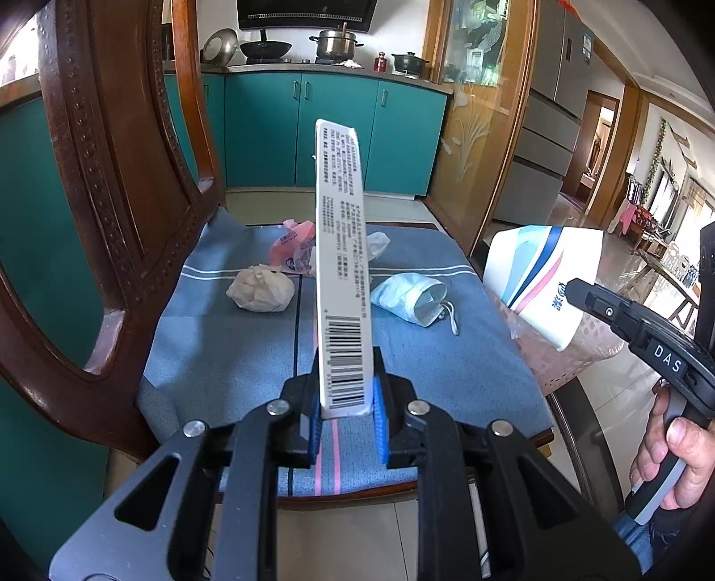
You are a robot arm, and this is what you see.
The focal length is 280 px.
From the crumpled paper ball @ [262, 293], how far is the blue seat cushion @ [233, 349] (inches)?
Straight line: 2.6 in.
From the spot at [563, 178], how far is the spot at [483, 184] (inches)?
Straight line: 41.9 in.
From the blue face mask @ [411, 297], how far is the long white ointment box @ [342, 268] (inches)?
Straight line: 7.8 in.
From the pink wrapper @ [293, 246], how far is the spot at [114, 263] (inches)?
Straight line: 8.4 in.
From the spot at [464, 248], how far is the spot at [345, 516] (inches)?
Straight line: 49.8 in.
